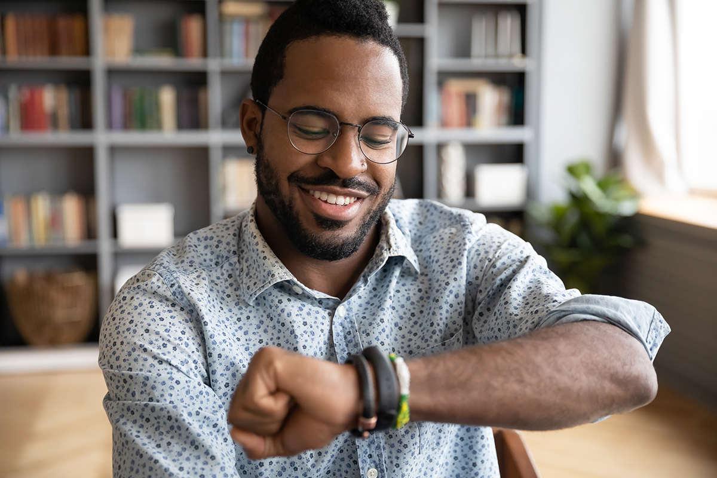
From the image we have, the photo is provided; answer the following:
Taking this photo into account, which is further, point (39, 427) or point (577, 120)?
point (577, 120)

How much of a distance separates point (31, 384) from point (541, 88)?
362cm

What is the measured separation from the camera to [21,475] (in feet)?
8.34

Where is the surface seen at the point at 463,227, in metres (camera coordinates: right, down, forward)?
(0.22, -0.02, 1.29)

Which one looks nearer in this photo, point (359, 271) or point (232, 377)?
point (232, 377)

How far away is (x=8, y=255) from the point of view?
4035 millimetres

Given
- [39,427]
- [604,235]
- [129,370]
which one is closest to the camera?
[129,370]

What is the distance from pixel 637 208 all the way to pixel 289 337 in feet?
10.0

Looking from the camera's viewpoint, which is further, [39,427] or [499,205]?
[499,205]

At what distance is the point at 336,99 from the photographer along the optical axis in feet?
3.70

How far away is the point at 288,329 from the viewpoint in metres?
1.16

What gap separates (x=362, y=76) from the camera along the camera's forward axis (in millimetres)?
1145

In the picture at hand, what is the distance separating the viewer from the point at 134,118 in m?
3.84

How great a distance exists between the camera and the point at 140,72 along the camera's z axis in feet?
13.2

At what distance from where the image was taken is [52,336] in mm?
3832

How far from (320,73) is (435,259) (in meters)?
0.44

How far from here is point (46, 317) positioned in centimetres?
379

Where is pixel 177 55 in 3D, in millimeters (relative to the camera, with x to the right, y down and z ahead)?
(-1138, -1156, 3930)

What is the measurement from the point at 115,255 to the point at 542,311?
374 cm

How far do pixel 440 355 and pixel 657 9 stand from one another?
12.2ft

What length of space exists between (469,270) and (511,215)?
329cm

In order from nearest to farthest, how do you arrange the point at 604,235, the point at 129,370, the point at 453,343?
the point at 129,370
the point at 453,343
the point at 604,235

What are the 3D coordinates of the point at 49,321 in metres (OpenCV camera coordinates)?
(-1.88, 0.50, 3.80)
